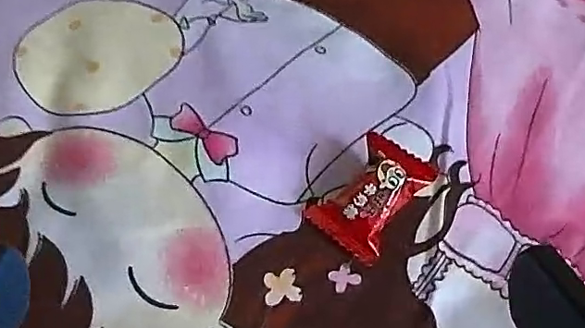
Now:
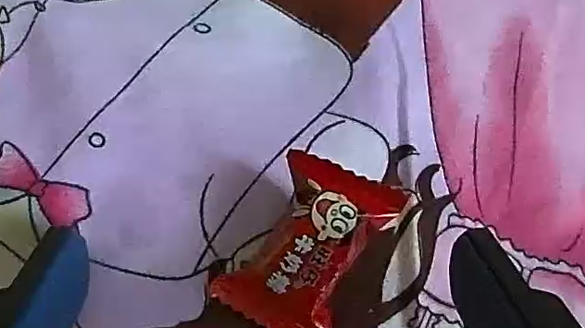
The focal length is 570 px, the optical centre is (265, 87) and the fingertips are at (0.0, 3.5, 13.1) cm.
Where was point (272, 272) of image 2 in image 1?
[347, 204]
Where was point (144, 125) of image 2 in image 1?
[277, 105]
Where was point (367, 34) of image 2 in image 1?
[430, 68]
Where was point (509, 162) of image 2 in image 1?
[518, 169]
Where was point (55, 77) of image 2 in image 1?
[219, 67]
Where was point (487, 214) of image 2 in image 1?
[495, 201]
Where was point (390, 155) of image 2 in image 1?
[433, 149]
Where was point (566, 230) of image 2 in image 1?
[553, 223]
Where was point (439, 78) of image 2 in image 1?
[475, 104]
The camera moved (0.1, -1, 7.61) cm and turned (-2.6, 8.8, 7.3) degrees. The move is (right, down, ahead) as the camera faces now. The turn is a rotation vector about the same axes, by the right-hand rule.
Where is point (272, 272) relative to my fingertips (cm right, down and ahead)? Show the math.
Match in image 1: (347, 204)
Lens distortion: small
Corrected for the turn = (347, 204) rotated by (2.6, -8.8, -7.3) degrees = (271, 170)
Parallax in y = 170 - 272 = -102 px
Pixels from centre = 170 - 87 = 83 px
Depth = (focal length * move down - pixels from centre * move ahead) / parallax = (570 * (-1) - 83 * 7.61) / (-102) = (-570 - 631.63) / (-102) = -1201.63 / (-102) = 11.8 cm
Right of the camera: about 0.2 cm
Down from the camera: about 4.0 cm
Offset = (right, down, depth) - fingertips = (0.2, 4.0, 11.8) - (0.0, 3.5, 13.1) = (0.2, 0.5, -1.3) cm
Between the fingers? yes
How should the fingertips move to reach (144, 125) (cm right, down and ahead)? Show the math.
Match in image 1: (277, 105)
Lens distortion: small
Corrected for the turn = (277, 105) rotated by (2.6, -8.8, -7.3) degrees = (190, 83)
Parallax in x = 190 - 144 = 46 px
Pixels from centre = 190 - 265 = -75 px
Depth = (focal length * move right - pixels from centre * move ahead) / parallax = (570 * 0.1 - (-75) * 7.61) / 46 = (57 - (-570.75)) / 46 = 627.75 / 46 = 13.6 cm
Right of the camera = (x - centre x) * depth / focal length = (144 - 265) * 13.6 / 570 = -2.9 cm
Down from the camera = (y - centre y) * depth / focal length = (125 - 87) * 13.6 / 570 = 0.9 cm
Offset = (right, down, depth) - fingertips = (-2.9, 0.9, 13.6) - (0.0, 3.5, 13.1) = (-2.9, -2.6, 0.5) cm
Between the fingers? no
